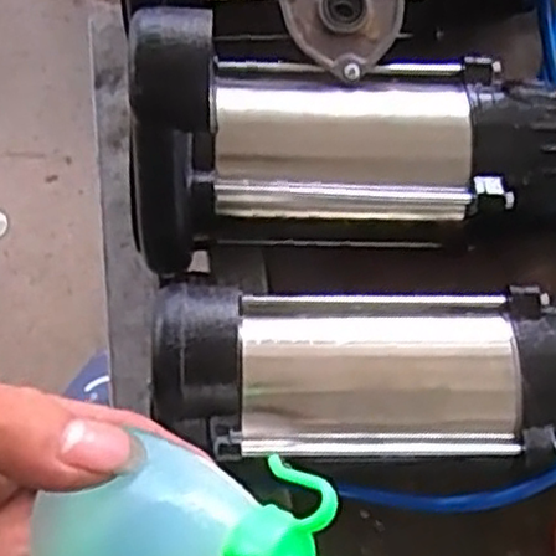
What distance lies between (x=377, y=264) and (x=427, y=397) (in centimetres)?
11.0

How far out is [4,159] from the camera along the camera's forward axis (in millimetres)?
1358

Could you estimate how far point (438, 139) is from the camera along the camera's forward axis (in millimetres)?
454

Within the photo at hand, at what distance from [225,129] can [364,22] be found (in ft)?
0.301

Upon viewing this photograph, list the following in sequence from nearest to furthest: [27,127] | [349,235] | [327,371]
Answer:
[327,371]
[349,235]
[27,127]

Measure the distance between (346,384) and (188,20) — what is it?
19.2cm

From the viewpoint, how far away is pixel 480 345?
0.434 m

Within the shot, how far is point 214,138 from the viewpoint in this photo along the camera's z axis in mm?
431

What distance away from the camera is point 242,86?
1.468 ft

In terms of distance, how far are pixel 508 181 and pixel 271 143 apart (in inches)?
4.88

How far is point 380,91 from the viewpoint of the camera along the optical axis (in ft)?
1.490

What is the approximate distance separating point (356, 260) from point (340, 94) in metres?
0.109

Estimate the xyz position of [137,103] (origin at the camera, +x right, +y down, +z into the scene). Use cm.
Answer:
(-6.2, -7.6, 37.0)

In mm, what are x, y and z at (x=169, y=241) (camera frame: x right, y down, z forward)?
(-53, -18, 421)

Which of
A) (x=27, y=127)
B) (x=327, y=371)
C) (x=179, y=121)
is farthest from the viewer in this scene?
(x=27, y=127)

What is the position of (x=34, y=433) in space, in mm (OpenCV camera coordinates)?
(-58, 37, 207)

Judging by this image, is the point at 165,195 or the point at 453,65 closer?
the point at 165,195

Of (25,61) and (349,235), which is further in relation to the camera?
(25,61)

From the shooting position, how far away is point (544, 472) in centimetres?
41.2

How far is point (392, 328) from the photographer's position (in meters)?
0.436

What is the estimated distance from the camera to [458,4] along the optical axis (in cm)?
49.5

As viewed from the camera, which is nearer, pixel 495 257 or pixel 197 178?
pixel 197 178

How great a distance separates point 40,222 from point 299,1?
97.6 cm
